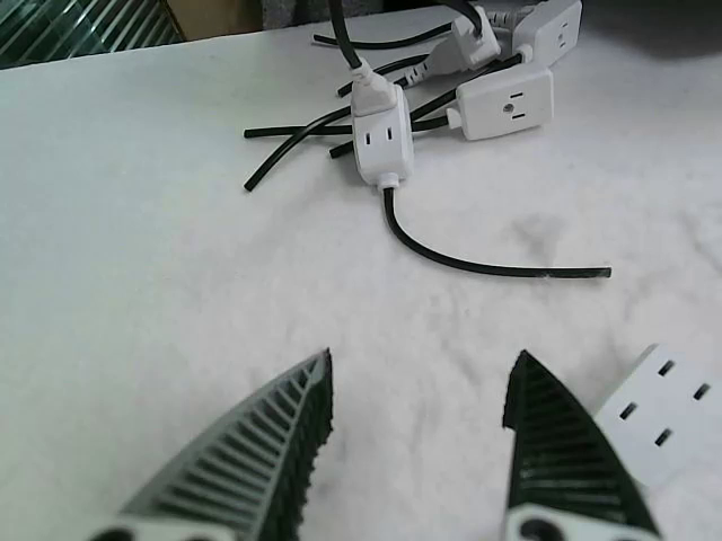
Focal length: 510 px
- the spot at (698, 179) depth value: 9.7 in
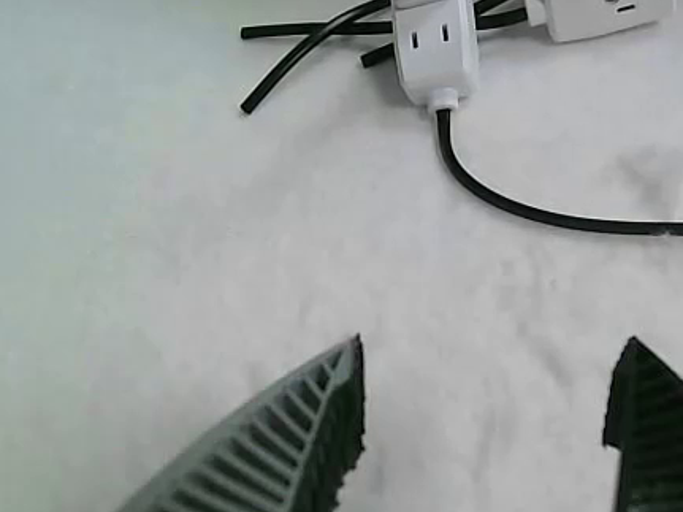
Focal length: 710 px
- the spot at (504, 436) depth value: 7.6 in
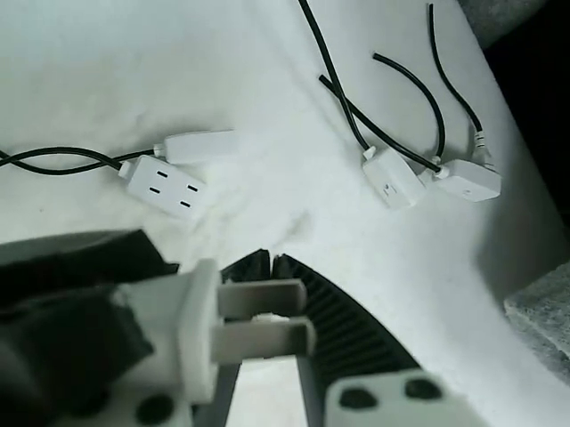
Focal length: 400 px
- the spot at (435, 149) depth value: 14.0 in
